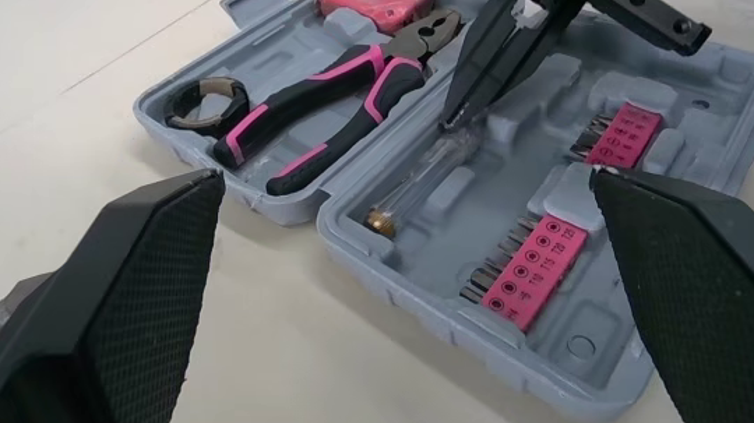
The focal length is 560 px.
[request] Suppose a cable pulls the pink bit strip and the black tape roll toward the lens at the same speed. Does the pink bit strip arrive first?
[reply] yes
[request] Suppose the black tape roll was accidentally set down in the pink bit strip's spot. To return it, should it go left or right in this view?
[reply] left
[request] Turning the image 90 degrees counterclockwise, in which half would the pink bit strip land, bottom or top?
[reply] top
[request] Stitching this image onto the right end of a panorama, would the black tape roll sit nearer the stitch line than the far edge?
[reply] yes
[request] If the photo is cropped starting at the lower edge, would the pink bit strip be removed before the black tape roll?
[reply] yes
